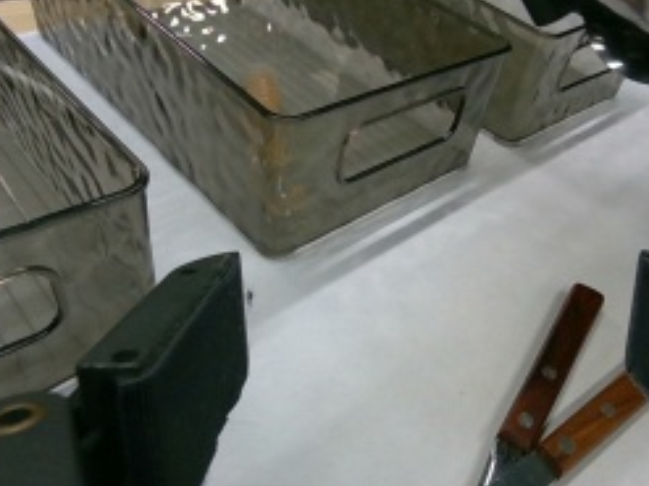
When the spot at [69, 411] and the spot at [72, 198] are compared by distance to the camera, the closer is the spot at [69, 411].
Of the spot at [240, 114] and the spot at [132, 324], the more remote from the camera is the spot at [240, 114].
Judging by eye, the spot at [403, 303] is 25.6 cm from the camera.
The spot at [72, 198] lies at a distance from the spot at [69, 411] of about 21.7 cm.
Of the spot at [395, 321] and the spot at [450, 53], the one farther from the camera is the spot at [450, 53].
